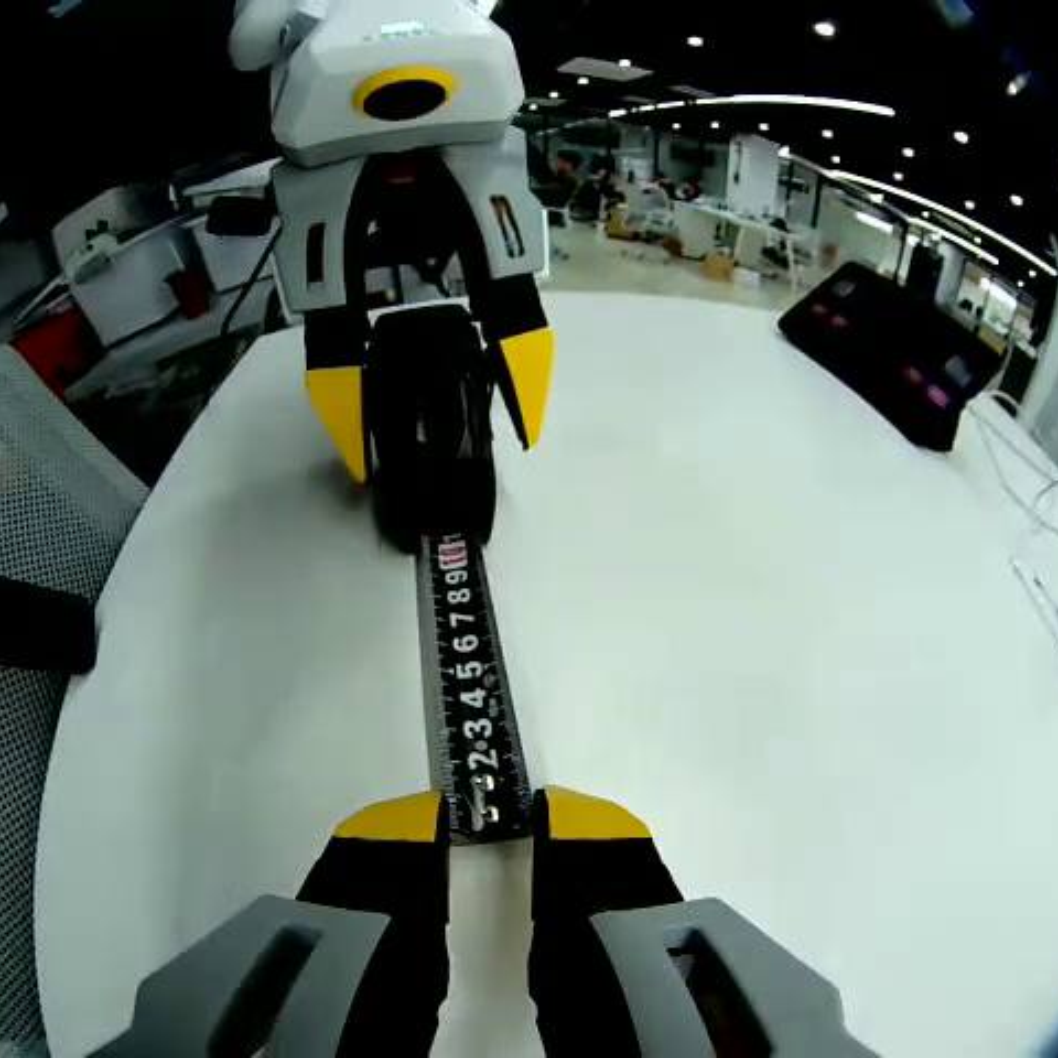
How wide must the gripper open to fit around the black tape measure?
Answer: 2.5 centimetres
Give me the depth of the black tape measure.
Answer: 11.6 centimetres
